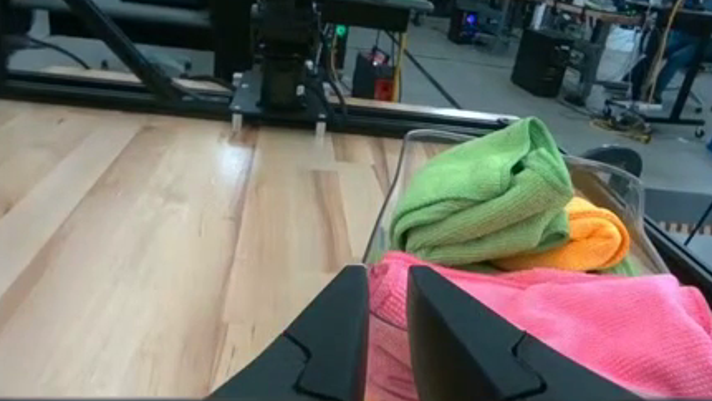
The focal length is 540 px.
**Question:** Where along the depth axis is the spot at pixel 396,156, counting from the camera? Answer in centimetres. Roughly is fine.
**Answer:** 66 cm

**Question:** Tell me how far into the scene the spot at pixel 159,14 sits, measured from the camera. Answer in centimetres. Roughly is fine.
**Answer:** 104 cm

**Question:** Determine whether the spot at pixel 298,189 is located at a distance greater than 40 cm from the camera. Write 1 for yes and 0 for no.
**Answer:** 1

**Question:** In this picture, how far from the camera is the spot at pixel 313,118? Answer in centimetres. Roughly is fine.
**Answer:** 69 cm

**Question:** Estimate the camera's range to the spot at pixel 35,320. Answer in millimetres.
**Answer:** 317 mm

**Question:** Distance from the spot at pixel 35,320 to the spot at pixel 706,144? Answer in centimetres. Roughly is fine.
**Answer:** 462 cm

